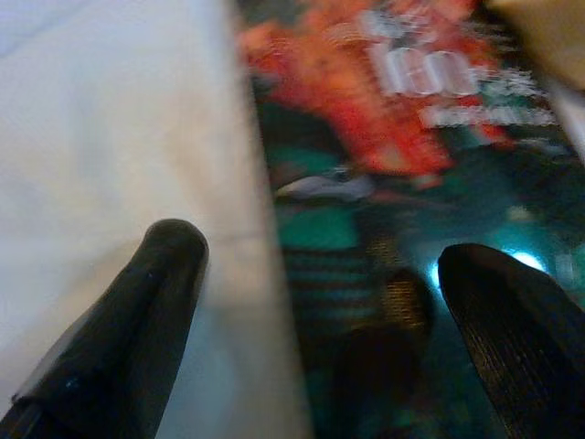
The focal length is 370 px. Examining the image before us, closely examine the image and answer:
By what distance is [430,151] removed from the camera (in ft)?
0.425

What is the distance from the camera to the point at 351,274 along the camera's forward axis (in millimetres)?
105

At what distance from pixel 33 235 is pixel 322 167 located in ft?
0.262

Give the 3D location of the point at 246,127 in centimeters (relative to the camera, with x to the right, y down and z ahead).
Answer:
(-1.6, -2.9, 11.7)

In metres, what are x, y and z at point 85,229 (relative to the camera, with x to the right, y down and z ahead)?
(-0.056, 0.002, 0.098)

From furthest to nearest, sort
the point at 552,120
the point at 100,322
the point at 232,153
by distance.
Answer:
the point at 552,120
the point at 232,153
the point at 100,322

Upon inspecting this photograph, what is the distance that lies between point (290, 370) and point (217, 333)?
2.1 centimetres

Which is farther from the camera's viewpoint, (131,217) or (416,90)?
(416,90)

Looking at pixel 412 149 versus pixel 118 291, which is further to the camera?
pixel 412 149

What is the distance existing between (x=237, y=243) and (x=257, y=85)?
0.175 ft

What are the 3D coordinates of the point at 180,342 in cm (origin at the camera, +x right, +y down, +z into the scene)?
(-2.5, 2.7, 8.1)

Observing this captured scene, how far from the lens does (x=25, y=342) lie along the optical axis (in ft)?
0.275

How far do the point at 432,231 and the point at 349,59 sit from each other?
6.8 cm

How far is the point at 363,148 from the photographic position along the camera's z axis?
12.2 centimetres

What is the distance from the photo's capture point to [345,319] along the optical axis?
0.328 ft

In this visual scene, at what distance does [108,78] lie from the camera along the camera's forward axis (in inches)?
4.62

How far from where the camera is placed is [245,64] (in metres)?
0.124

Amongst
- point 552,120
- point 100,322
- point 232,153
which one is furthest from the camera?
point 552,120

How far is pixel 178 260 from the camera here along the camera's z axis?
81 mm

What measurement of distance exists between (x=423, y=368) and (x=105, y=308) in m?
0.079

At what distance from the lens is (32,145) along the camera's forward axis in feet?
0.336

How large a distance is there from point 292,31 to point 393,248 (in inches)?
3.28

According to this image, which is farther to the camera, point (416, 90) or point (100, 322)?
point (416, 90)
